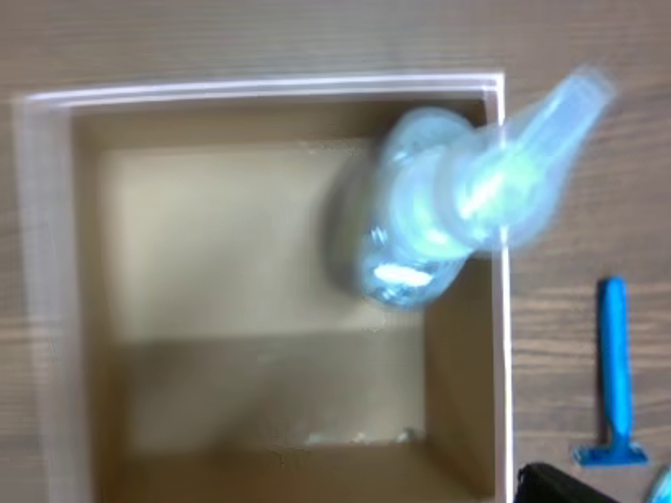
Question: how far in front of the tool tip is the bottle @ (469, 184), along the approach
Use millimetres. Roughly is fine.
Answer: 88 millimetres.

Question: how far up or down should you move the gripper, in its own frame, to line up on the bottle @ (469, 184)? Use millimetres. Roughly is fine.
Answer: 32 millimetres up.

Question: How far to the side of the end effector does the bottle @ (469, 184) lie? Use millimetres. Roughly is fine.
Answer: 65 millimetres right.

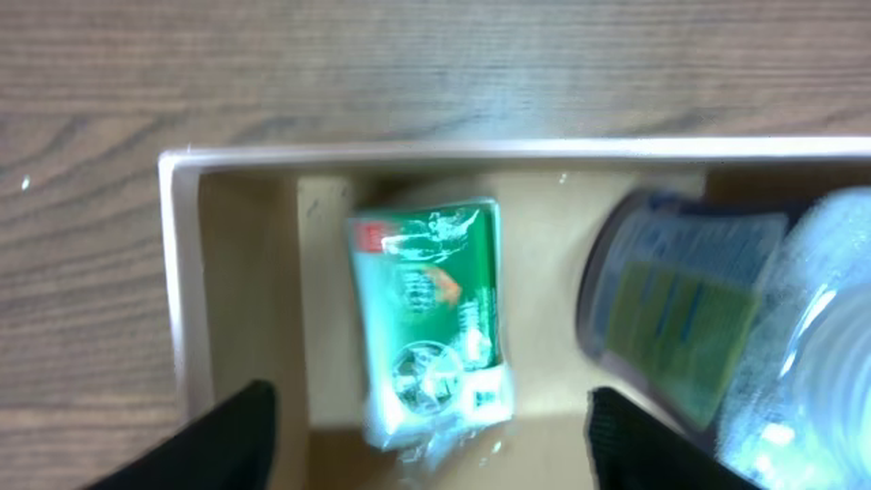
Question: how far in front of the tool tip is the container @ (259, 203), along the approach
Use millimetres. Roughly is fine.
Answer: 61 millimetres.

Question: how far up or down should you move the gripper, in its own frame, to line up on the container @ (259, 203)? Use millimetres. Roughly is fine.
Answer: 23 millimetres up.

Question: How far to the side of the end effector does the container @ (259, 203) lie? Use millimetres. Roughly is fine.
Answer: 56 millimetres left.

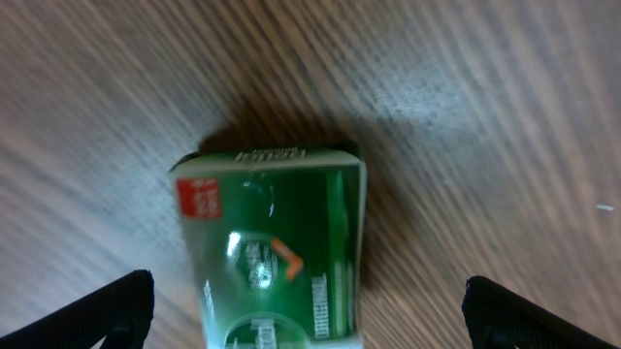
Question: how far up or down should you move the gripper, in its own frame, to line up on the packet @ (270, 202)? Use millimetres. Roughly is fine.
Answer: 29 millimetres up.

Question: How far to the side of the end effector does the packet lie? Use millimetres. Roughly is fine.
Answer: 10 millimetres left.

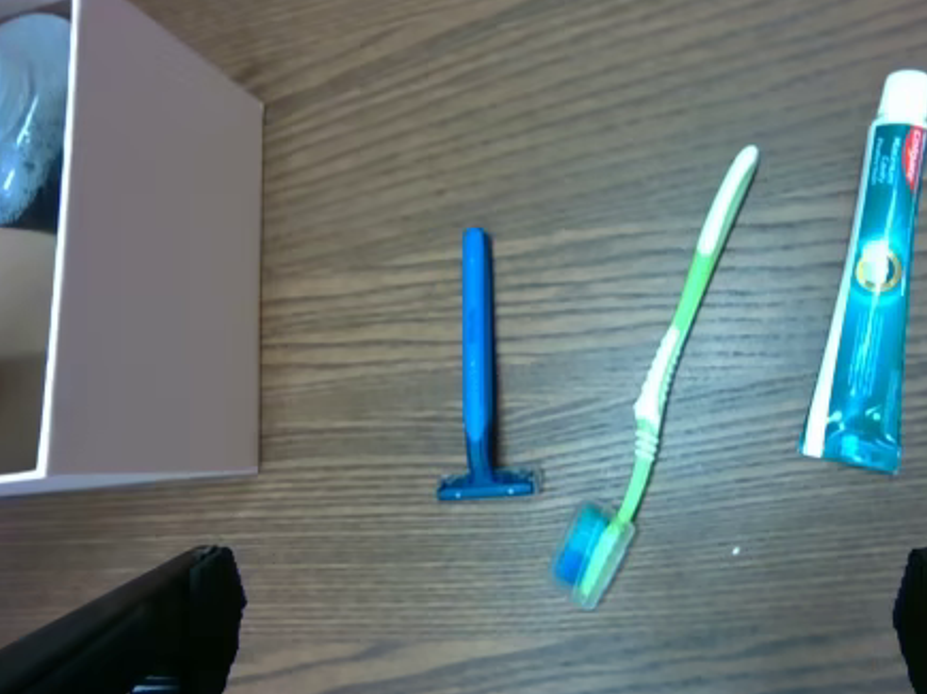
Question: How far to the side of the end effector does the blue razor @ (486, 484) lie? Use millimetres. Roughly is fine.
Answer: 29 millimetres left.

